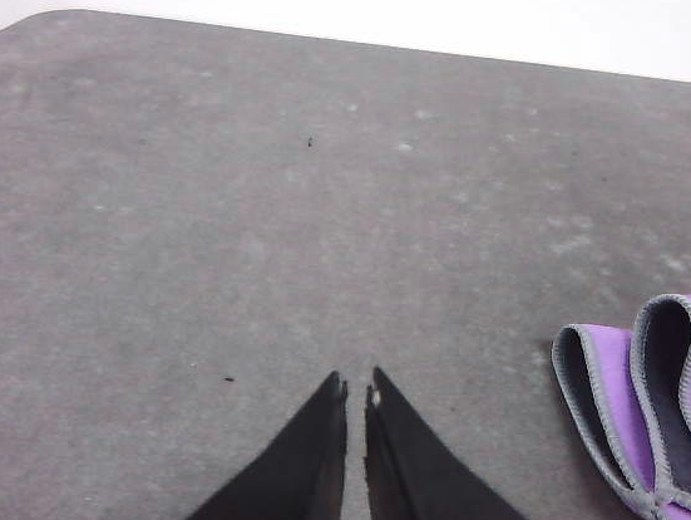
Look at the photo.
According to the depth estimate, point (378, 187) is 41.5 centimeters from the camera.
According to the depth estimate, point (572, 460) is 24.2 centimeters from the camera.
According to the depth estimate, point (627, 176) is 47.0 centimeters from the camera.
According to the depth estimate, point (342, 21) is 69.5 centimeters from the camera.
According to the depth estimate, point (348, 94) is 56.0 centimeters from the camera.
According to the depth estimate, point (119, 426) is 23.5 centimeters from the camera.
